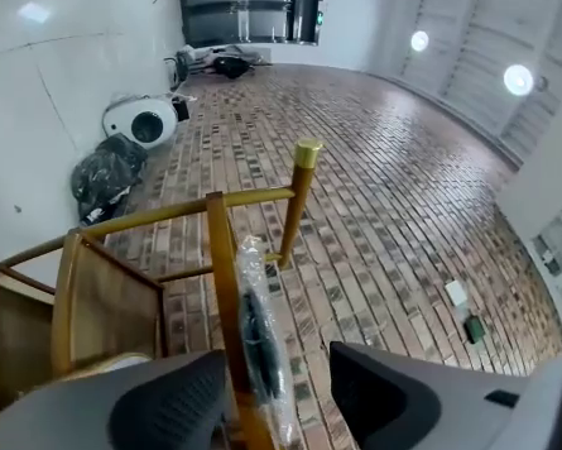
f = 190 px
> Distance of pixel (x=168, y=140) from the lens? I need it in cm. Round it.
Around 116 centimeters.
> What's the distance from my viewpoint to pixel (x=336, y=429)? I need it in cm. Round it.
About 30 centimeters from the camera.
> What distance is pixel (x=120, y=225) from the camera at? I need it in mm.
About 231 millimeters.
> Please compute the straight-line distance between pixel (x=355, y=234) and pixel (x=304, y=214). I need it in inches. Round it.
I'd say 8 inches.
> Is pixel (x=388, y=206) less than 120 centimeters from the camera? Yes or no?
yes
